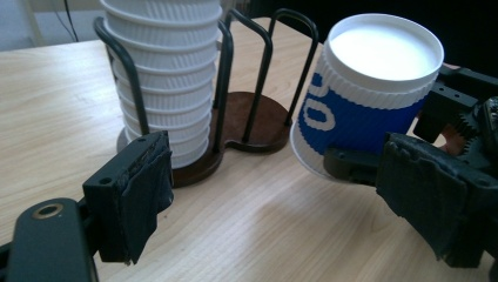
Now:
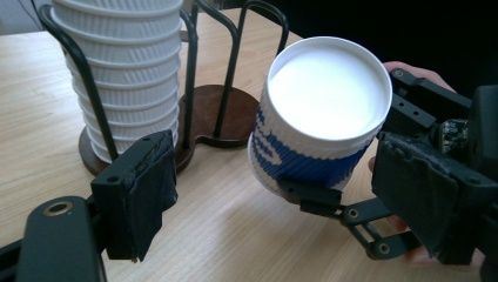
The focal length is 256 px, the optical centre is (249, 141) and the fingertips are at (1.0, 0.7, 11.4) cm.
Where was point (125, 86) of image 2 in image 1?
[166, 91]
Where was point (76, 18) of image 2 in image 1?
[128, 28]
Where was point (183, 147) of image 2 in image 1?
[214, 151]
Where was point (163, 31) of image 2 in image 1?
[204, 39]
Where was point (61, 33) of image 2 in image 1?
[114, 42]
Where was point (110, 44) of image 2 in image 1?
[157, 51]
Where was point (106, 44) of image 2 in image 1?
[153, 51]
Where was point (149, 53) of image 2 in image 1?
[190, 60]
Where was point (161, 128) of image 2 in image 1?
[195, 132]
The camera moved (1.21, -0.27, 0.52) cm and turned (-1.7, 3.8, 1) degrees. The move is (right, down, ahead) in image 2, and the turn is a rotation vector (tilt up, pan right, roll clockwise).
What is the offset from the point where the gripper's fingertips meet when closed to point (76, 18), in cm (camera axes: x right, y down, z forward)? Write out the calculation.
Same point in image 1: (128, 28)
Lens distortion: small
With the camera's turn undone = (128, 28) rotated by (1.7, -3.8, -1) degrees = (102, 17)
Shift in x = 102 − 76 = 26 px
Pixels from centre = 102 − 249 = -147 px
Depth = (focal length × move right − pixels from centre × move ahead) / shift = (256 × 1.21 − (-147) × 0.52) / 26 = (309.76 − (-76.44)) / 26 = 386.2 / 26 = 14.9 cm
Right of the camera = (x − centre x) × depth / focal length = (76 − 249) × 14.9 / 256 = -10.1 cm
Down from the camera = (y − centre y) × depth / focal length = (18 − 141) × 14.9 / 256 = -7.2 cm
Offset = (right, down, depth) − fingertips = (-10.1, -7.2, 14.9) − (1.0, 0.7, 11.4) = (-11.1, -7.9, 3.5) cm
If I closed now, would that point be between the fingertips? no
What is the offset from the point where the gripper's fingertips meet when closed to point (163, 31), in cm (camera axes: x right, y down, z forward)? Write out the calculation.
Same point in image 1: (204, 39)
Lens distortion: small
With the camera's turn undone = (204, 39) rotated by (1.7, -3.8, -1) degrees = (184, 30)
Shift in x = 184 − 163 = 21 px
Pixels from centre = 184 − 249 = -65 px
Depth = (focal length × move right − pixels from centre × move ahead) / shift = (256 × 1.21 − (-65) × 0.52) / 21 = (309.76 − (-33.8)) / 21 = 343.56 / 21 = 16.4 cm
Right of the camera = (x − centre x) × depth / focal length = (163 − 249) × 16.4 / 256 = -5.5 cm
Down from the camera = (y − centre y) × depth / focal length = (31 − 141) × 16.4 / 256 = -7.0 cm
Offset = (right, down, depth) − fingertips = (-5.5, -7.0, 16.4) − (1.0, 0.7, 11.4) = (-6.5, -7.7, 5.0) cm
If I closed now, would that point be between the fingertips? no
